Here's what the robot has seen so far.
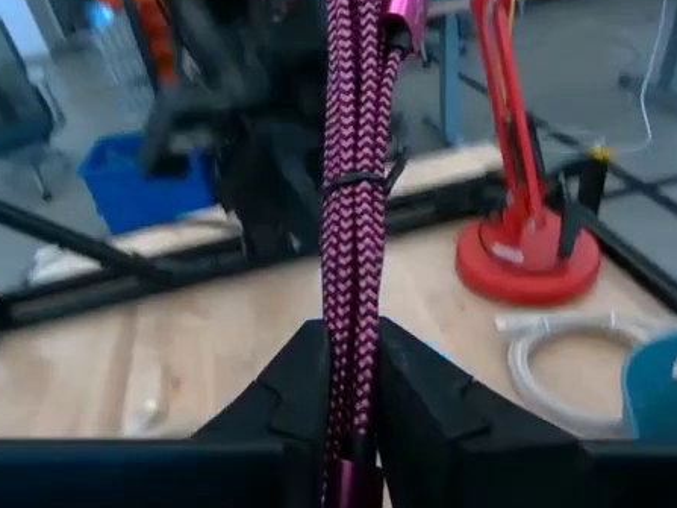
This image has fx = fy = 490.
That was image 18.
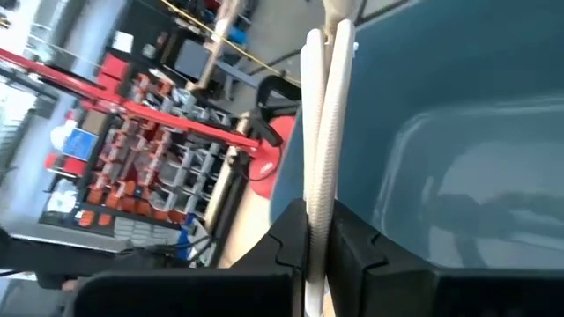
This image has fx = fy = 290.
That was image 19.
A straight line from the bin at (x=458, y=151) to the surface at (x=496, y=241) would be 8.0 cm long.
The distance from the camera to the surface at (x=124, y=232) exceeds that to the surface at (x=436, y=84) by 215.3 cm.
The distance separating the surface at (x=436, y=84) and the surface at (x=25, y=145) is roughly 504.8 cm.
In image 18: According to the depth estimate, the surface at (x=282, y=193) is 26.2 cm from the camera.
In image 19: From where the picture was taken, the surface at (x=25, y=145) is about 378.7 cm away.
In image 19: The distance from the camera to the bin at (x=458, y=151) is 24.4 cm.
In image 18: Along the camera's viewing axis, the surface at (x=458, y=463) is 5.8 cm out.
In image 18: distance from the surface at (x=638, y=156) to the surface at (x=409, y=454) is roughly 267.8 cm
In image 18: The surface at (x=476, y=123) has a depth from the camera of 274.5 cm.
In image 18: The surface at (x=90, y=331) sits 57.0 cm from the camera.
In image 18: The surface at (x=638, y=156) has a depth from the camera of 234.1 cm.
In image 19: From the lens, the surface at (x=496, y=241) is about 19.9 cm away.
